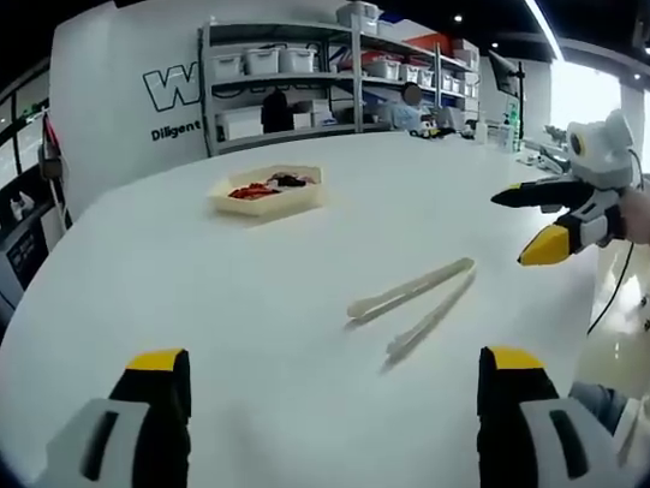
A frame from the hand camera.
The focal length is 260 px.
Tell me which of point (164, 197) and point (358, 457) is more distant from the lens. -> point (164, 197)
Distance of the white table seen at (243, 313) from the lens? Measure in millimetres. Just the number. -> 204
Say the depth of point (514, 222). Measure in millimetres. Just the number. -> 317
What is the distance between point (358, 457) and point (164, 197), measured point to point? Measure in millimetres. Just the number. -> 646
